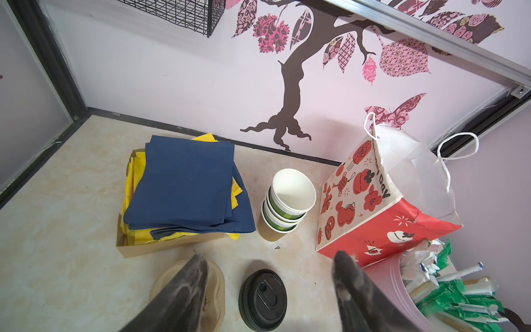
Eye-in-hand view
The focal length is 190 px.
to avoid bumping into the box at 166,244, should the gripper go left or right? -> right
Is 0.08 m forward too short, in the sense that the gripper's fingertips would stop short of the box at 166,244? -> Yes
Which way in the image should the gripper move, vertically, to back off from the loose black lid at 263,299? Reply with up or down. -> up
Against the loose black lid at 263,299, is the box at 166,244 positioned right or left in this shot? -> left
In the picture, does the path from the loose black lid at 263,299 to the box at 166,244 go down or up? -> up
